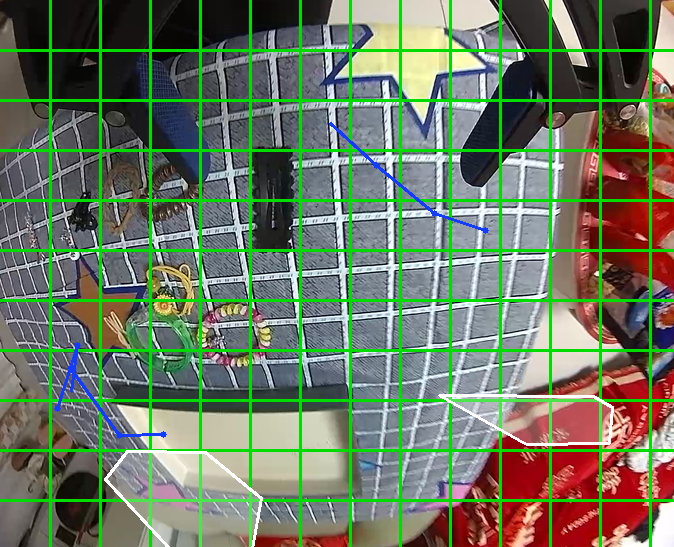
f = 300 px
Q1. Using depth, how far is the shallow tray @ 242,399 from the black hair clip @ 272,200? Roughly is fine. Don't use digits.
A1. Twenty centimetres.

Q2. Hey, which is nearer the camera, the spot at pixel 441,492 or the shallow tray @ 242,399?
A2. The shallow tray @ 242,399.

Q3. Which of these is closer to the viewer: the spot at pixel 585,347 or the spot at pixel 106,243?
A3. The spot at pixel 106,243.

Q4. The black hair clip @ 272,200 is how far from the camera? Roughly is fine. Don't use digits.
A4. Twenty-one centimetres.

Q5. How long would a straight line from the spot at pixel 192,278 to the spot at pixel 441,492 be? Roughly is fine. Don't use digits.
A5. Fifty-five centimetres.

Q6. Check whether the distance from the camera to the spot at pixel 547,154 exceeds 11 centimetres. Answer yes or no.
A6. Yes.

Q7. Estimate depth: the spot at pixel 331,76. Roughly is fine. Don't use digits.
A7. Eighteen centimetres.

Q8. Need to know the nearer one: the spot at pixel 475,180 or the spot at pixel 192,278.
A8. The spot at pixel 475,180.

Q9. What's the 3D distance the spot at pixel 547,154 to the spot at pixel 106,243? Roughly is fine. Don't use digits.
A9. Forty-one centimetres.

